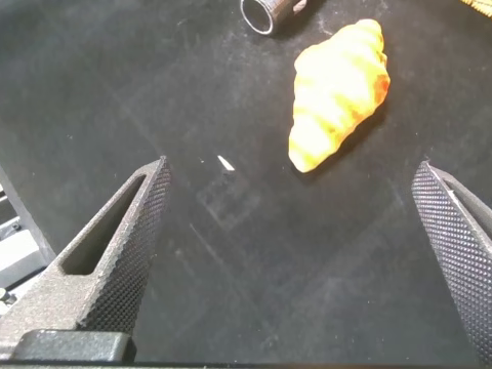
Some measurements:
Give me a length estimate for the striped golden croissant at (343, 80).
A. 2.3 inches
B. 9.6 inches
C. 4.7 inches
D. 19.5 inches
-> C
